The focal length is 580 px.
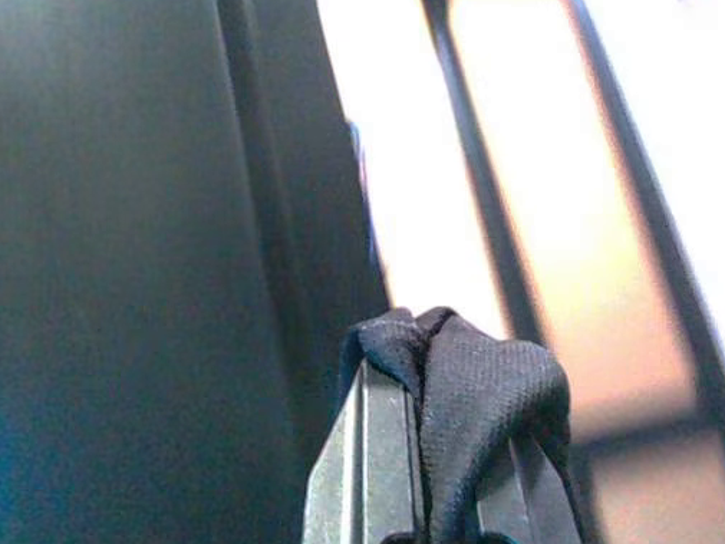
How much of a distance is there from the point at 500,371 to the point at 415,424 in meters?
0.02

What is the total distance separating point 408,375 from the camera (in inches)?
3.36

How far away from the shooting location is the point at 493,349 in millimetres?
92

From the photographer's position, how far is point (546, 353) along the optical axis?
91 millimetres

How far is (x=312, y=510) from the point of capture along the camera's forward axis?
73 millimetres

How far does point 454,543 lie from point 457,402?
0.75 inches

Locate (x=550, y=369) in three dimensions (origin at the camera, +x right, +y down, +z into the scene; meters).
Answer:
(0.028, 0.015, 0.087)

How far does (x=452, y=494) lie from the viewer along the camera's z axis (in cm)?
7.0

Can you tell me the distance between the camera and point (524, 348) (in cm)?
9.2

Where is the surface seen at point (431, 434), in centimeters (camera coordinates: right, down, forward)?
(0.9, 2.2, 7.7)

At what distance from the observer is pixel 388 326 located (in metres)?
0.10

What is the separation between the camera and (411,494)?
0.226 ft

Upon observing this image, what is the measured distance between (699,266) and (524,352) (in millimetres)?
1168

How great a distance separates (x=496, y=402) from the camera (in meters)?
0.08

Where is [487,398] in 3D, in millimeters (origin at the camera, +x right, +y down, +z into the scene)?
(17, 18, 81)
